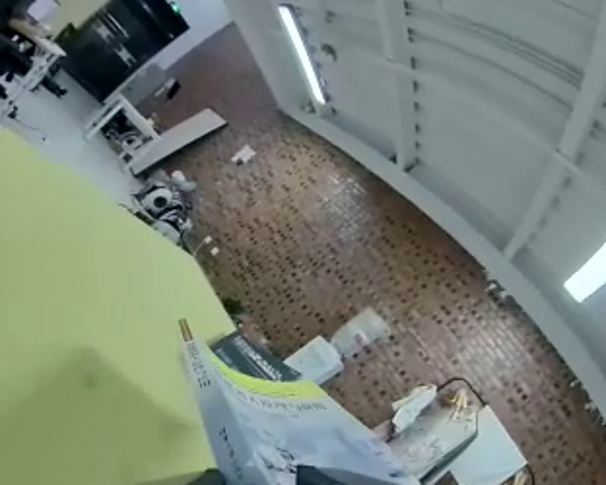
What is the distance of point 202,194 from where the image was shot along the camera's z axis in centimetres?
427.3

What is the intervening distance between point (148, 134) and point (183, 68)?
427.8 centimetres

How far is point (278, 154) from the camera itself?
4294 mm

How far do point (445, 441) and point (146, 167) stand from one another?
17.149ft

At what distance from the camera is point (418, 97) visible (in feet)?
9.568

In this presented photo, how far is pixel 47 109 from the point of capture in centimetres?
288.4

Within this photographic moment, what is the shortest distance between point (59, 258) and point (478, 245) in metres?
3.323

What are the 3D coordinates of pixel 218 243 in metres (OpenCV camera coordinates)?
(-1.063, -0.014, 3.690)

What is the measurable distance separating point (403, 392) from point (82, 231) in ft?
8.687

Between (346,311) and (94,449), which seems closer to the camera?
(94,449)

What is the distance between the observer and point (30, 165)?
0.367 metres

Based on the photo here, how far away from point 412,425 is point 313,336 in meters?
1.237

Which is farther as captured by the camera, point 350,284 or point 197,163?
point 197,163

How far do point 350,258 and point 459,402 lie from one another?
1.754 m

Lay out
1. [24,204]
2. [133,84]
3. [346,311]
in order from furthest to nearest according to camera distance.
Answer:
[133,84]
[346,311]
[24,204]

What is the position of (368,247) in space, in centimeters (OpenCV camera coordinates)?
(68.3, 3.9, 316.3)

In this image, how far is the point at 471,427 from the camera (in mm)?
1602

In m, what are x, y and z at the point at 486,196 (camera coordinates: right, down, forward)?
(1.864, -0.539, 2.940)

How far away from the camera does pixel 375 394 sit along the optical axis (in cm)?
236.5

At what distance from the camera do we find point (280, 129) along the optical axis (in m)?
4.597

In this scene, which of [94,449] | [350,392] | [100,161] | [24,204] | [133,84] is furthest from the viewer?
[133,84]

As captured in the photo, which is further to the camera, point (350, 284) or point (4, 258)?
point (350, 284)

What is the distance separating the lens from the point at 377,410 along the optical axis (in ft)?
7.500
